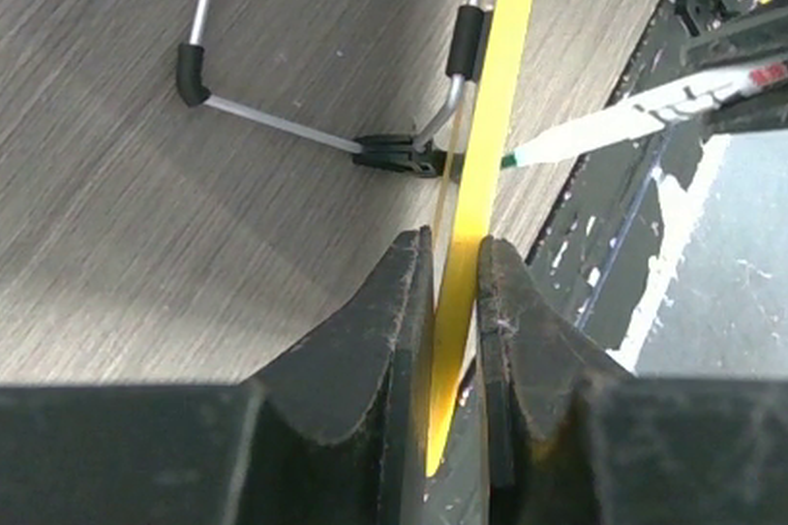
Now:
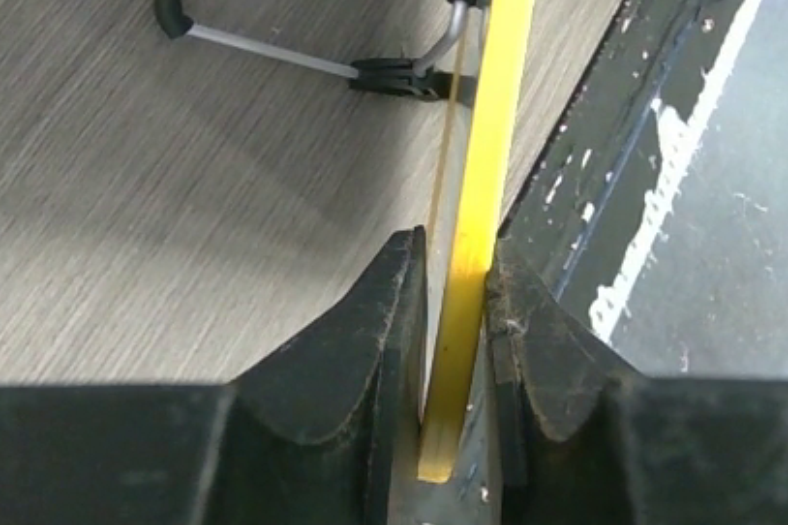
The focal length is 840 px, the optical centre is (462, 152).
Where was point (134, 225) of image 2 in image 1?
[165, 284]
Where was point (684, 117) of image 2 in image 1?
[684, 185]
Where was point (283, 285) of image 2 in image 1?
hidden
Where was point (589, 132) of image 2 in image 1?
[592, 200]
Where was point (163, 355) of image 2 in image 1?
hidden
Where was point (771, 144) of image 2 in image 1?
[771, 212]
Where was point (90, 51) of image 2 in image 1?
[129, 122]
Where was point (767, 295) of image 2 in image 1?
[775, 362]
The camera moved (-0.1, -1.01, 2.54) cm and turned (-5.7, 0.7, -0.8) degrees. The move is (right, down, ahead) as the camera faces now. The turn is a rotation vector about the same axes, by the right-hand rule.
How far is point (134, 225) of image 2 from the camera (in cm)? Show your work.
Match in image 1: (165, 284)
Lens distortion: small
Corrected for the turn = (165, 284) rotated by (5.7, -0.7, 0.8) degrees = (155, 196)
Parallax in y = 196 - 225 = -29 px
Pixels from centre = 196 - 152 = 44 px
Depth = (focal length × move down - pixels from centre × move ahead) / parallax = (840 × (-1.01) - 44 × 2.54) / (-29) = (-848.4 - 111.76) / (-29) = -960.16 / (-29) = 33.1 cm
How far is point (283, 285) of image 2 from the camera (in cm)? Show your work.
Match in image 1: hidden, so can't triangulate
Estimated depth ≈ 37.1 cm
